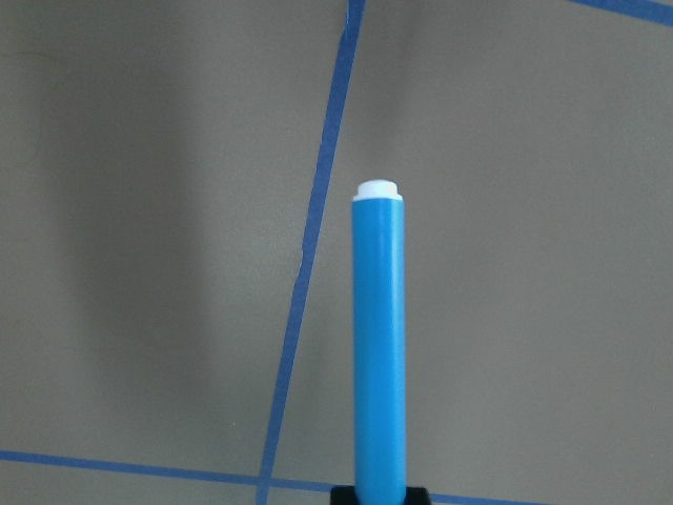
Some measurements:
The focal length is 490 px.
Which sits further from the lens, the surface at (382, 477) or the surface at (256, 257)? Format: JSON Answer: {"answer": "surface at (256, 257)"}
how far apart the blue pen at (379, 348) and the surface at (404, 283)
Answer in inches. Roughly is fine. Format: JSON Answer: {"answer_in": 9}
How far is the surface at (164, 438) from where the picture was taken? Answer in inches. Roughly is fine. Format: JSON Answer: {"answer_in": 15}
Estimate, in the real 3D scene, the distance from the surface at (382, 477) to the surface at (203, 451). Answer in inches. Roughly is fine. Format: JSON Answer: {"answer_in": 12}
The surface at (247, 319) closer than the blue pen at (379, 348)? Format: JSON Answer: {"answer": false}
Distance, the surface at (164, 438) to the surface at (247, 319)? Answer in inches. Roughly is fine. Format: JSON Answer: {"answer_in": 5}
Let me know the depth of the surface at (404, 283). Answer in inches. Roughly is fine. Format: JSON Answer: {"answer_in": 13}
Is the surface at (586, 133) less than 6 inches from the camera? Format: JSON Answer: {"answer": false}
